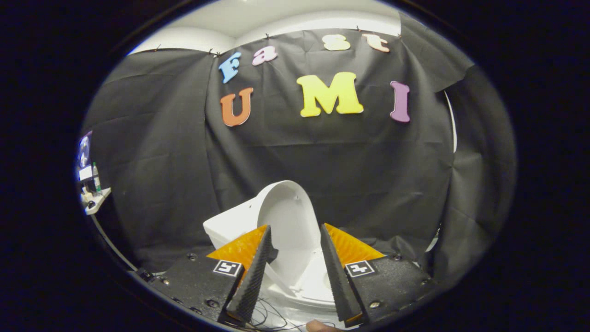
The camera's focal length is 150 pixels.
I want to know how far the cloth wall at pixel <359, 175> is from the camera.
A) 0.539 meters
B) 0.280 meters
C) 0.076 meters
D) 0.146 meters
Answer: A)
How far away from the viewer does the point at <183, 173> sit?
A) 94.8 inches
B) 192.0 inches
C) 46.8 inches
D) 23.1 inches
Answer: D)
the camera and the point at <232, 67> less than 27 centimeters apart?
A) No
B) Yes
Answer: A)
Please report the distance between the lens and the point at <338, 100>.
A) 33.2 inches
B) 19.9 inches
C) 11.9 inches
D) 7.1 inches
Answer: B)
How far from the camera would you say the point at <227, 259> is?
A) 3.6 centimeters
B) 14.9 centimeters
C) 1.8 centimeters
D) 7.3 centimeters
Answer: D)
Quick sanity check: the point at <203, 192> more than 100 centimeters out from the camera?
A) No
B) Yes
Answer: A)
